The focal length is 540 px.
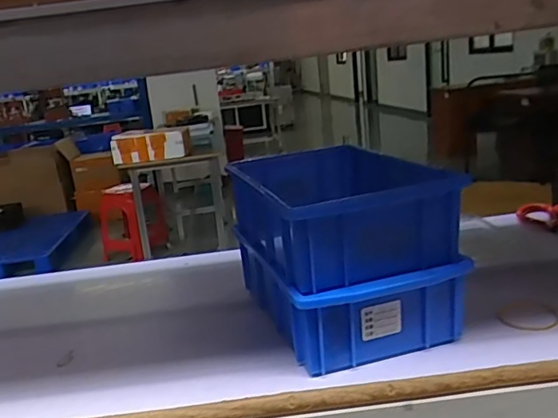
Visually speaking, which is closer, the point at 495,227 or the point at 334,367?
the point at 334,367

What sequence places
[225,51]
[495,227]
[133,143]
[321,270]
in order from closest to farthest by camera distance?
[225,51] → [321,270] → [495,227] → [133,143]

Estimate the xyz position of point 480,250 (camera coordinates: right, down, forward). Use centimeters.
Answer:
(22.5, 4.6, 61.9)

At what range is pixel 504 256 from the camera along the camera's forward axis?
0.589 m

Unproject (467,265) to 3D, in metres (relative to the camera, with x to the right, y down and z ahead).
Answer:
(0.132, 0.040, 0.389)

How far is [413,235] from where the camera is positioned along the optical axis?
14.69 inches

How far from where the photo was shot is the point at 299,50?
1.003 feet

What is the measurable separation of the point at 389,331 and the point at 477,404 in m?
0.074

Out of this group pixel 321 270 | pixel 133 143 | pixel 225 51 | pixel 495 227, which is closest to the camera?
pixel 225 51

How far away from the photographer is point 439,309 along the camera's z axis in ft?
1.284

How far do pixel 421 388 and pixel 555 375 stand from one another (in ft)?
0.296

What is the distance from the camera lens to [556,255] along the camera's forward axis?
535 millimetres

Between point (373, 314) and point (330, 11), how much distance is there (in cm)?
20.2

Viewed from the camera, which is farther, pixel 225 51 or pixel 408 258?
pixel 408 258

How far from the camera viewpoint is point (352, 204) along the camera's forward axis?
1.145 ft

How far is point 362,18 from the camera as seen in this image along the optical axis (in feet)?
0.982

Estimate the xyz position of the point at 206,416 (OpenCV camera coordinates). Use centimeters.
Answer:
(-4.8, 13.8, 35.2)

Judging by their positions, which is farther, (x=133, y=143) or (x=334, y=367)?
(x=133, y=143)

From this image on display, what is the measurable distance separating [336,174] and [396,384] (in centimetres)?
23.0

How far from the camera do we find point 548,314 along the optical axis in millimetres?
441

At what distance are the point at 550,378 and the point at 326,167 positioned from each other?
258 mm

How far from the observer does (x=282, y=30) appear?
30.0cm

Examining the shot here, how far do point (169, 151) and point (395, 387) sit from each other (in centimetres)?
244.5
